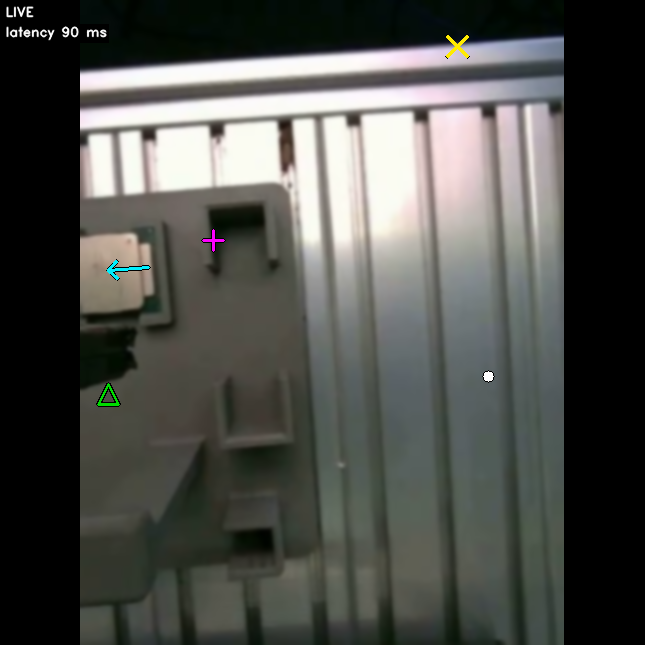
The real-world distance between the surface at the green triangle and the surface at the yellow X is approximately 11.3 in.
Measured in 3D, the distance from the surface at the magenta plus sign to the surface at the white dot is 7.0 in.
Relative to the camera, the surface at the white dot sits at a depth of 12.9 in.
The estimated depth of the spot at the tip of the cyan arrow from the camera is 11.5 in.
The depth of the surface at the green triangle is 12.1 in.
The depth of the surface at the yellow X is 12.8 in.
